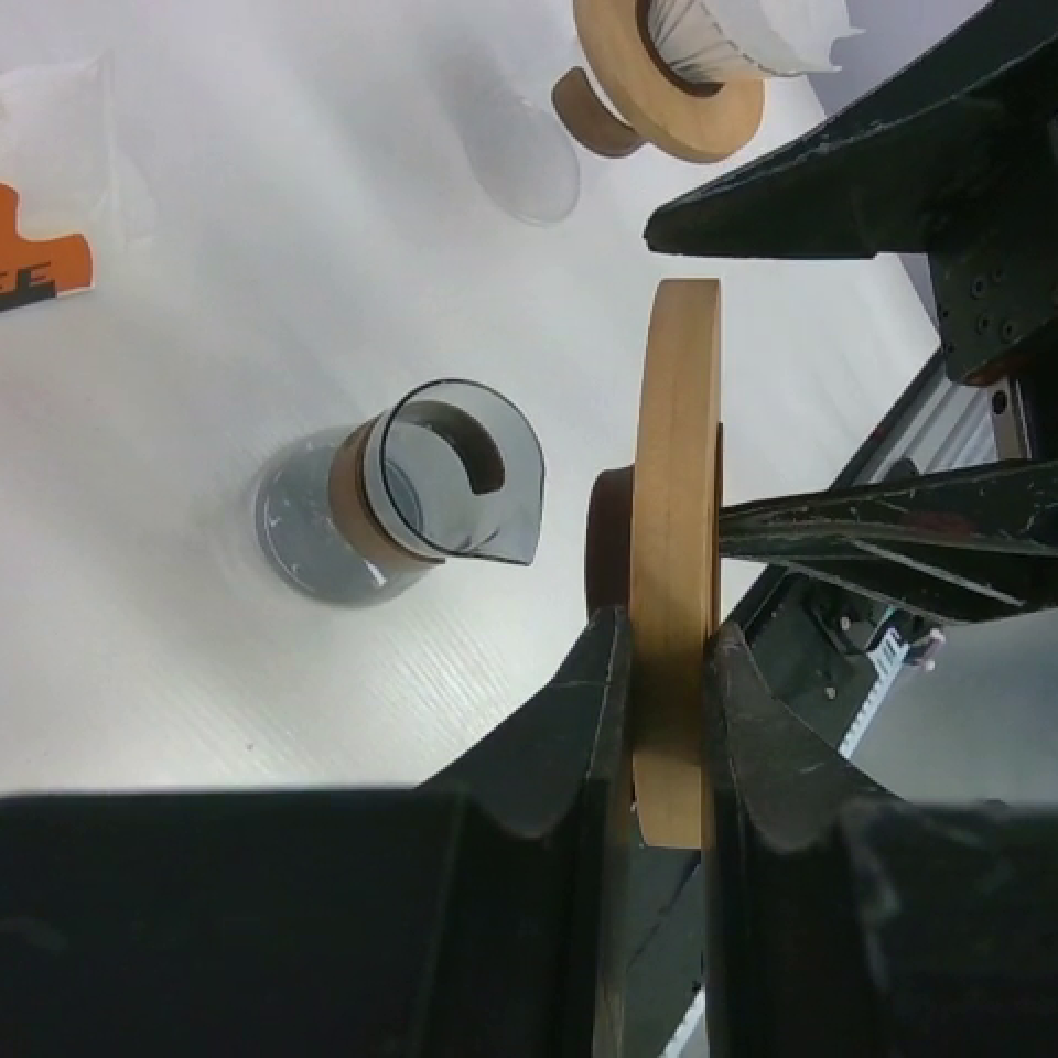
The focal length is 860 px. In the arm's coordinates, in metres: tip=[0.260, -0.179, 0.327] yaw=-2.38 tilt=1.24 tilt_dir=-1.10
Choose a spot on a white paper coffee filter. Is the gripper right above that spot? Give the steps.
White paper coffee filter: pixel (704, 38)
Spot straight below the gripper: (234, 714)
Gap right in the picture ≈ 0.122 m
Gap up in the picture ≈ 0.300 m
Picture right, in the arm's axes = (cos(yaw), sin(yaw)) = (cos(-2.38), sin(-2.38)) = (-0.724, -0.690)
Picture up, in the arm's axes = (-sin(yaw), cos(yaw)) = (0.690, -0.724)
Move = gap right * picture right + gap up * picture up = 0.122 * (-0.724, -0.690) + 0.300 * (0.690, -0.724) = (0.119, -0.301) m
Target = tip + move = (0.260, -0.179) + (0.119, -0.301) = (0.379, -0.480) m
Length of the move = sqrt(0.119^2 + (-0.301)^2) = 0.324 m
Lined up (within 0.02 m)? 0.324 >= 0.02, so no
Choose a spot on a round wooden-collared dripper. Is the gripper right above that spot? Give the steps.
Round wooden-collared dripper: pixel (699, 122)
Spot straight below the gripper: (234, 714)
Gap right in the picture ≈ 0.149 m
Gap up in the picture ≈ 0.292 m
Picture right, in the arm's axes = (cos(yaw), sin(yaw)) = (cos(-2.38), sin(-2.38)) = (-0.724, -0.690)
Picture up, in the arm's axes = (-sin(yaw), cos(yaw)) = (0.690, -0.724)
Move = gap right * picture right + gap up * picture up = 0.149 * (-0.724, -0.690) + 0.292 * (0.690, -0.724) = (0.094, -0.314) m
Target = tip + move = (0.260, -0.179) + (0.094, -0.314) = (0.354, -0.493) m
Length of the move = sqrt(0.094^2 + (-0.314)^2) = 0.328 m
Lined up (within 0.02 m)? 0.328 >= 0.02, so no
